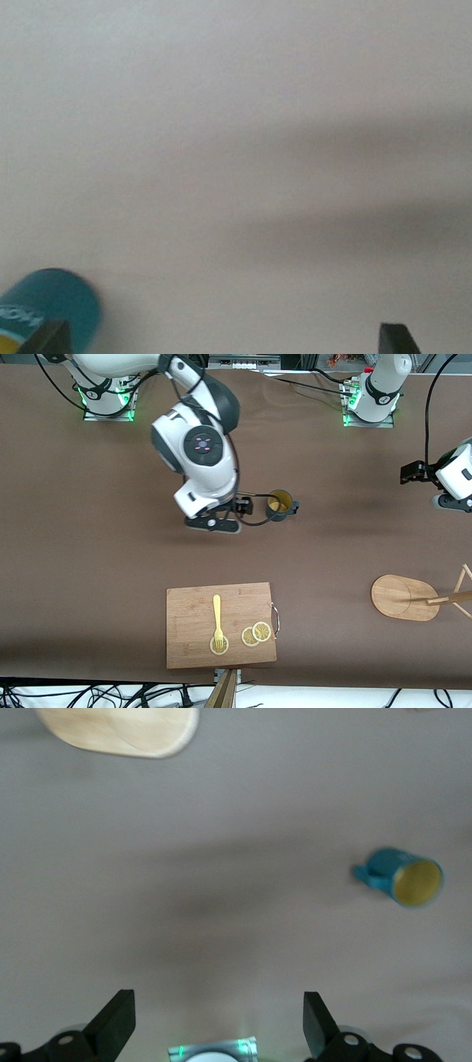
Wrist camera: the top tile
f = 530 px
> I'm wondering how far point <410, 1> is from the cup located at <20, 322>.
Around 34.6 centimeters.
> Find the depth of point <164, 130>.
Estimated at 39.8 centimeters.
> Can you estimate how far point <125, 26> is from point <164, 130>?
approx 8.1 centimeters
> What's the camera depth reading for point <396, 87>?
37.2 centimeters, roughly.
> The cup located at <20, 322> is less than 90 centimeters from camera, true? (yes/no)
yes
